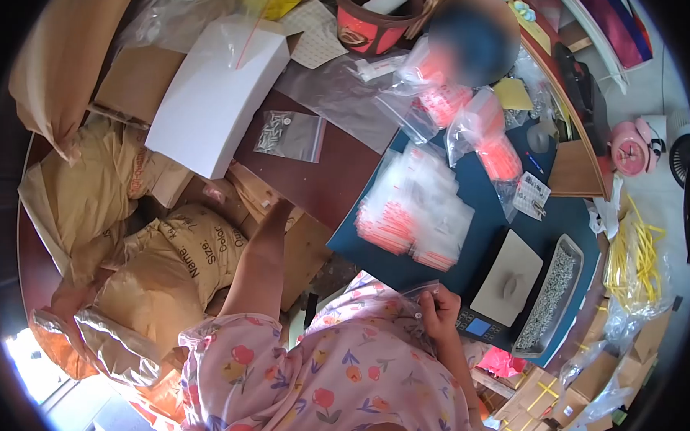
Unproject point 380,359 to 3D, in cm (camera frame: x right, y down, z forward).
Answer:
(4.4, 18.0, 25.2)

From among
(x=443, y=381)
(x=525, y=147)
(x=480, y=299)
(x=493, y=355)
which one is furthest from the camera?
(x=493, y=355)

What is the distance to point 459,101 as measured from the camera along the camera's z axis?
321 millimetres

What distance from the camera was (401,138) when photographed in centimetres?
34.0

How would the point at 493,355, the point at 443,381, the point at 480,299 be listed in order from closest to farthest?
the point at 443,381, the point at 480,299, the point at 493,355

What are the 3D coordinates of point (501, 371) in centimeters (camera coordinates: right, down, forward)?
(58.2, 58.9, 58.6)

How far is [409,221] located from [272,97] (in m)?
0.28

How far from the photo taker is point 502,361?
0.57 metres

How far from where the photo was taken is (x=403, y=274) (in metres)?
0.36

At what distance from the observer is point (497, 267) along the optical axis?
345mm

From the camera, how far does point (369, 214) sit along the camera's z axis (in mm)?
337

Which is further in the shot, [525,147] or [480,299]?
[525,147]

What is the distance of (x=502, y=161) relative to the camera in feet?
1.10

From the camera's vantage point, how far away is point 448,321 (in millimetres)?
308

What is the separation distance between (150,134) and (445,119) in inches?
17.93

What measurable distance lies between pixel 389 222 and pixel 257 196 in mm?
491

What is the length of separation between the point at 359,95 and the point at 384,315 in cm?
40.0

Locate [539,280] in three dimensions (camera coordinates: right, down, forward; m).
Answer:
(0.444, 0.152, 0.387)

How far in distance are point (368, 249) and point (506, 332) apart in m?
0.39

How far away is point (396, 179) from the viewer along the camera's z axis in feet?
1.11

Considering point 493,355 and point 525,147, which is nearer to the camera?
point 525,147

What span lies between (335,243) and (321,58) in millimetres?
291

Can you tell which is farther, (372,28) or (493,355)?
(493,355)
